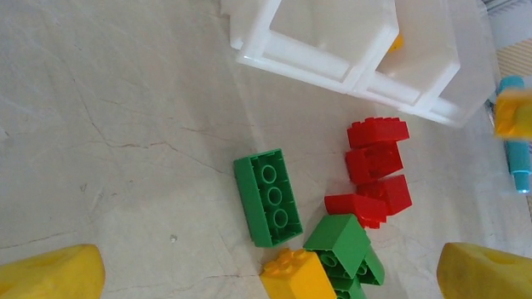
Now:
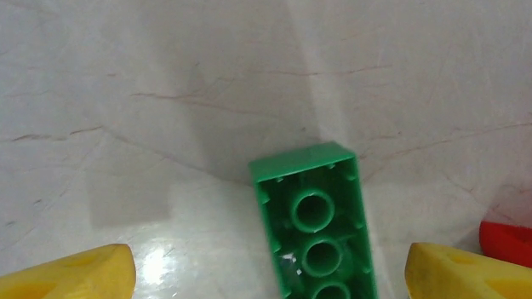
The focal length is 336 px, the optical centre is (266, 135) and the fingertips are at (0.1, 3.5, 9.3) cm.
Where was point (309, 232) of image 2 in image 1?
[268, 183]
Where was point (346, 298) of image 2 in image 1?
[286, 217]
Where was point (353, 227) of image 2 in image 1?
[284, 180]
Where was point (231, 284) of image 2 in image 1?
[226, 233]
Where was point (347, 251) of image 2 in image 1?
[283, 192]
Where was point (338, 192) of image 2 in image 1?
[275, 165]
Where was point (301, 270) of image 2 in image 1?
[268, 202]
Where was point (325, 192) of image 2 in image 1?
[271, 165]
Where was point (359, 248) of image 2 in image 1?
[287, 190]
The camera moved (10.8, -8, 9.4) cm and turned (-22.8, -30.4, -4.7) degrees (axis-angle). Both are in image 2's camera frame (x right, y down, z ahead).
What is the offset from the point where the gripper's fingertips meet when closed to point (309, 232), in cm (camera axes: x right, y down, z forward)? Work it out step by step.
Match in image 1: (268, 183)
Lens distortion: small
Corrected for the turn = (268, 183) rotated by (22.8, 30.4, 4.7) degrees = (472, 49)
Shift in y = 49 - 232 = -183 px
Pixels from centre = 49 - 135 = -86 px
Depth = (focal length * move down - pixels from centre * move ahead) / shift = (336 * (-8) - (-86) * 9.4) / (-183) = (-2688 - (-808.4)) / (-183) = -1879.6 / (-183) = 10.3 cm
Right of the camera = (x - centre x) * depth / focal length = (309 - 266) * 10.3 / 336 = 1.3 cm
Down from the camera = (y - centre y) * depth / focal length = (232 - 135) * 10.3 / 336 = 3.0 cm
Offset = (right, down, depth) - fingertips = (1.3, 3.0, 10.3) - (0.1, 3.5, 9.3) = (1.2, -0.5, 1.0) cm
Between the fingers? maybe
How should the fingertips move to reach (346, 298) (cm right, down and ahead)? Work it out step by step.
Match in image 1: (286, 217)
Lens distortion: small
Corrected for the turn = (286, 217) rotated by (22.8, 30.4, 4.7) degrees = (488, 91)
Shift in y = 91 - 298 = -207 px
Pixels from centre = 91 - 135 = -44 px
Depth = (focal length * move down - pixels from centre * move ahead) / shift = (336 * (-8) - (-44) * 9.4) / (-207) = (-2688 - (-413.6)) / (-207) = -2274.4 / (-207) = 11.0 cm
Right of the camera = (x - centre x) * depth / focal length = (346 - 266) * 11.0 / 336 = 2.6 cm
Down from the camera = (y - centre y) * depth / focal length = (298 - 135) * 11.0 / 336 = 5.3 cm
Offset = (right, down, depth) - fingertips = (2.6, 5.3, 11.0) - (0.1, 3.5, 9.3) = (2.5, 1.8, 1.7) cm
Between the fingers? no
